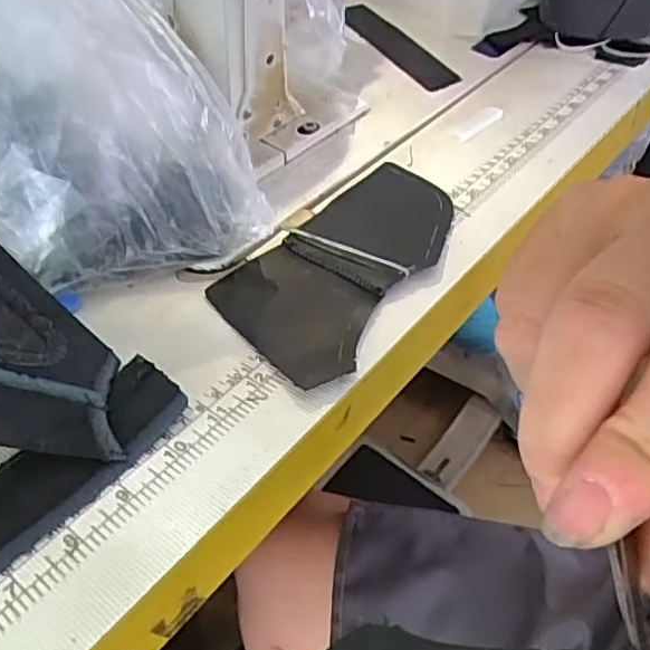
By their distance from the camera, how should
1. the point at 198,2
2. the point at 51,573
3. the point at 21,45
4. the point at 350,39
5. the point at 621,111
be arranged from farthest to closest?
the point at 350,39
the point at 621,111
the point at 198,2
the point at 21,45
the point at 51,573

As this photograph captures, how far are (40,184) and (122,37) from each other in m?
0.078

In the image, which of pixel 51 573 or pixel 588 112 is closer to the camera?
pixel 51 573

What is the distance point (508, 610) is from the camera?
1.314 feet

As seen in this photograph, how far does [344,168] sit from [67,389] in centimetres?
24.5

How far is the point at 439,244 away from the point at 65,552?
249 millimetres

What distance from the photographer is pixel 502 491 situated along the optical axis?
43.30 inches

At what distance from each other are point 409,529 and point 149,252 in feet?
0.891

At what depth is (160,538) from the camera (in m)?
0.253

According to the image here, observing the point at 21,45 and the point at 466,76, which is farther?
the point at 466,76

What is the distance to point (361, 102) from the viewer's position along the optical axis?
19.22 inches

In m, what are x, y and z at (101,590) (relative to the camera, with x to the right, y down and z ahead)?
(-0.084, 0.099, 0.239)

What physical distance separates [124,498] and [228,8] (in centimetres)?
27.2

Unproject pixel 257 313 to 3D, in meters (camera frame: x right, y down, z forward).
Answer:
(-0.035, -0.006, 0.341)

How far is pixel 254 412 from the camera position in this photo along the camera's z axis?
0.298 metres

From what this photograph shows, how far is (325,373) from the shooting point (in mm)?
302

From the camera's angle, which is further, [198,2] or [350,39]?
[350,39]

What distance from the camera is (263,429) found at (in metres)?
0.291

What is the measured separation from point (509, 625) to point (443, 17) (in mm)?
481

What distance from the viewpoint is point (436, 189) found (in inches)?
16.36

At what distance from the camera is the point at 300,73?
48.0cm

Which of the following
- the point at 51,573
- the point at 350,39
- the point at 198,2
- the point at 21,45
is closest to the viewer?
the point at 51,573

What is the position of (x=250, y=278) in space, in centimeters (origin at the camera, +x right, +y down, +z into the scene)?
(-4.1, -2.6, 36.3)
